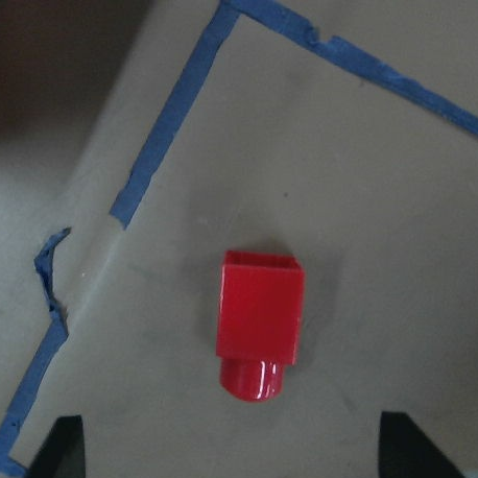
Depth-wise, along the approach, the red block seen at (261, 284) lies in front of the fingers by 26 millimeters.
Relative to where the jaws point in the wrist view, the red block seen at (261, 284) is 42 millimeters up.
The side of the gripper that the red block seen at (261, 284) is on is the right.
